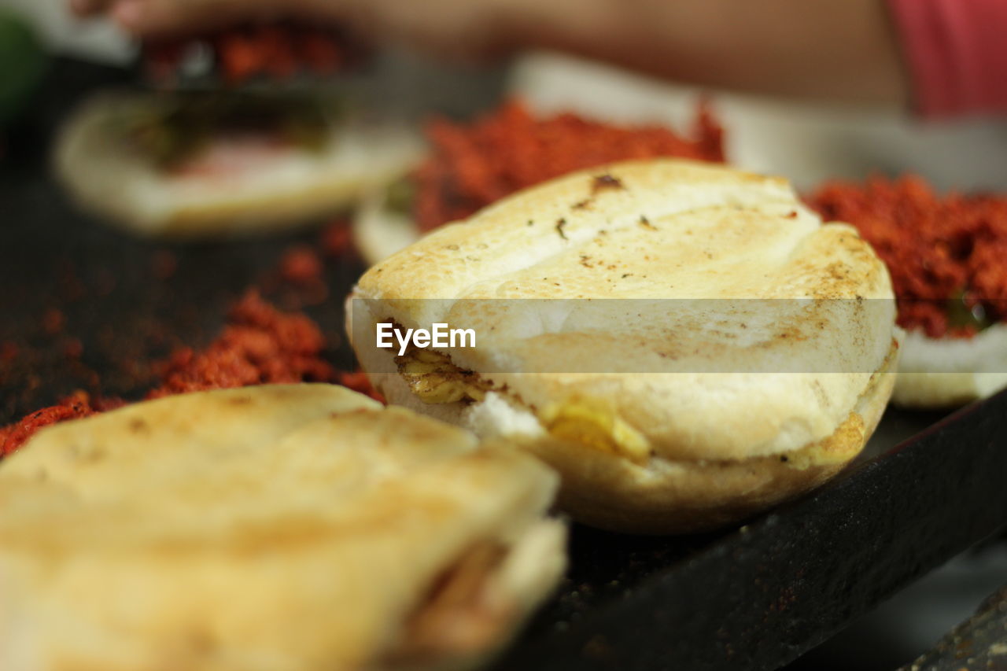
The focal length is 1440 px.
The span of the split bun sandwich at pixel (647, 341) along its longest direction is 104 mm.
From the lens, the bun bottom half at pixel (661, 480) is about 261 mm away.
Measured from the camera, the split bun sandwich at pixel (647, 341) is 266 mm away.
